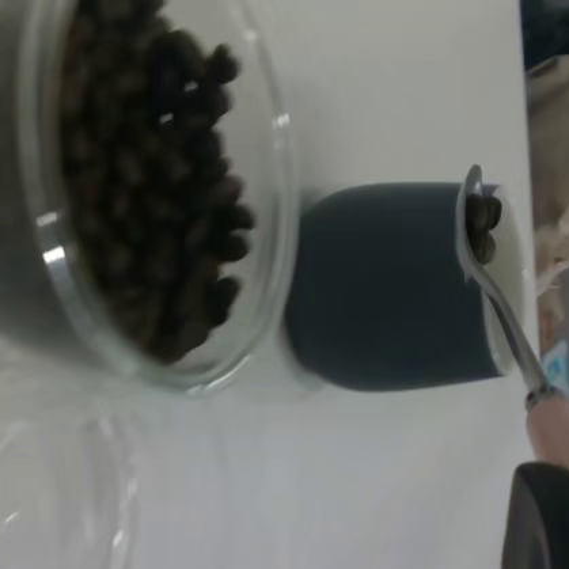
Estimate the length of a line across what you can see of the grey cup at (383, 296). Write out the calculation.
Real size ≈ 8.8 cm
Endpoints: (367, 187), (397, 389)
Apparent size = √((397 - 367)² + (389 - 187)²) = 204 px
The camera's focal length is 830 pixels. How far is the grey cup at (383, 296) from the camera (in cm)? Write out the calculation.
Depth = focal length × real size / apparent size = 830 × 8.8 / 204 = 35.8 cm
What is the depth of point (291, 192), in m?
0.360
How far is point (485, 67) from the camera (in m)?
0.680
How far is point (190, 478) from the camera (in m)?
0.300
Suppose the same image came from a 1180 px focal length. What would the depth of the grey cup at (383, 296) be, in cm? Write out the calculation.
Depth = focal length × real size / apparent size = 1180 × 8.8 / 204 = 50.9 cm
